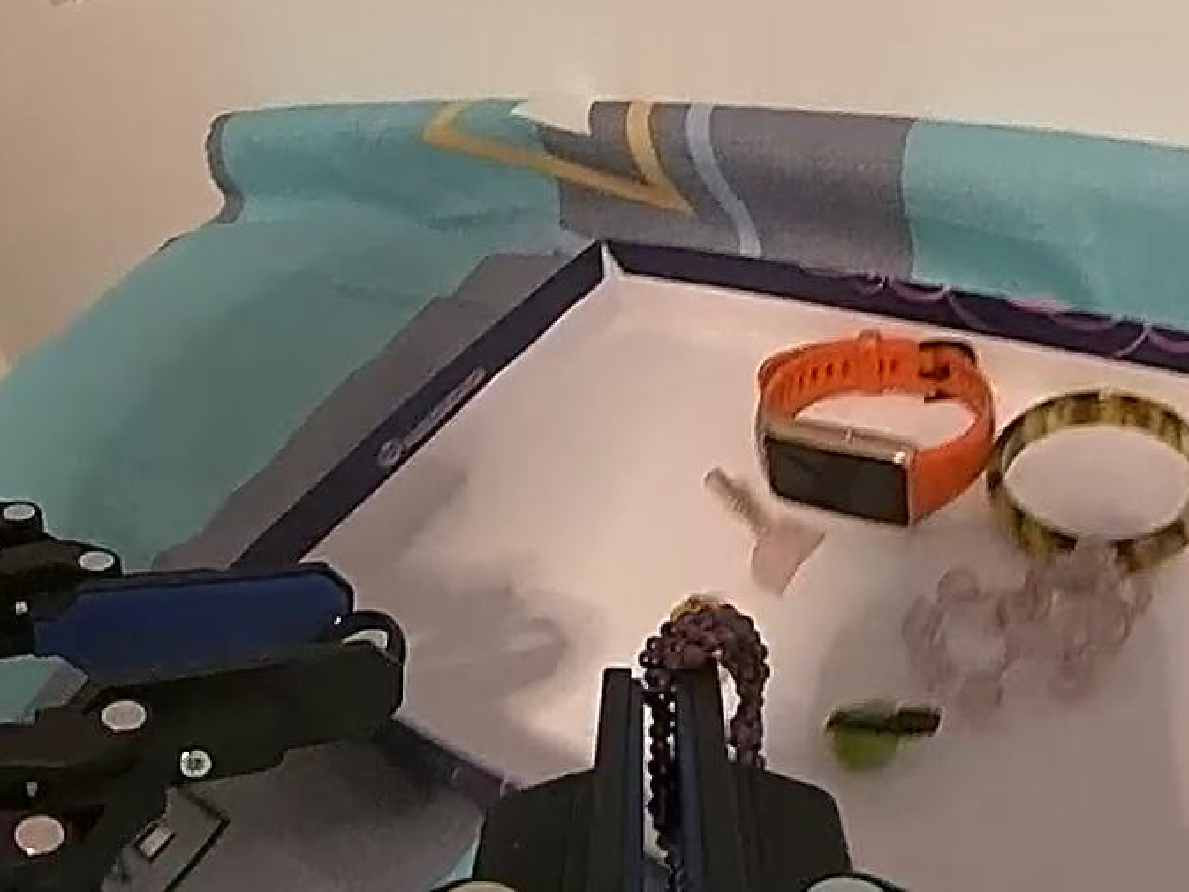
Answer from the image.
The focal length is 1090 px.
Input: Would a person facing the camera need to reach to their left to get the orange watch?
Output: yes
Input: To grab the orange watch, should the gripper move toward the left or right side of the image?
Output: right
